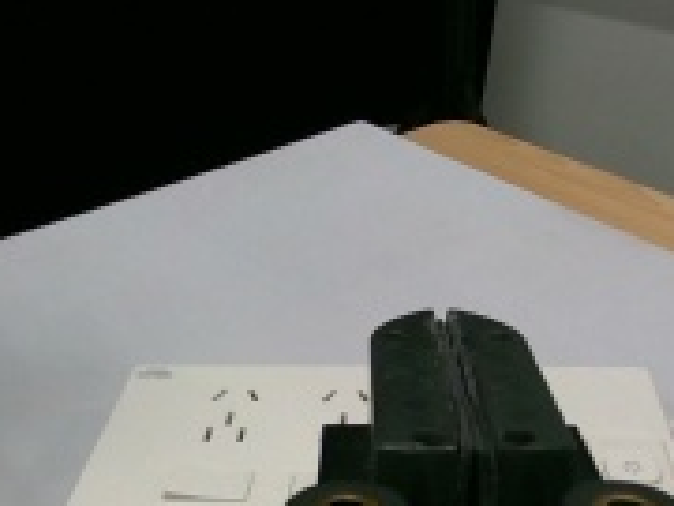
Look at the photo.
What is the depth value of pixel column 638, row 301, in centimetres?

~40.4 cm

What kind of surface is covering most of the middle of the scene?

It is a large, plain white sheet that looks like paper.

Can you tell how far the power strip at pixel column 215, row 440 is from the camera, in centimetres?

~29.9 cm

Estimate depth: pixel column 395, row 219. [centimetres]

~50.0 cm

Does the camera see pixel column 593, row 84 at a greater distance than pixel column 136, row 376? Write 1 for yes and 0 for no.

1

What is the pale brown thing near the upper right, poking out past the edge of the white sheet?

It looks like the corner of a wooden table or desk.

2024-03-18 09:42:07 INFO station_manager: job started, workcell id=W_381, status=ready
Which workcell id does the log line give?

The log line gives the workcell id as W_381.

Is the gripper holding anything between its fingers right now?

No, the fingers are closed together and nothing can be seen held between them.

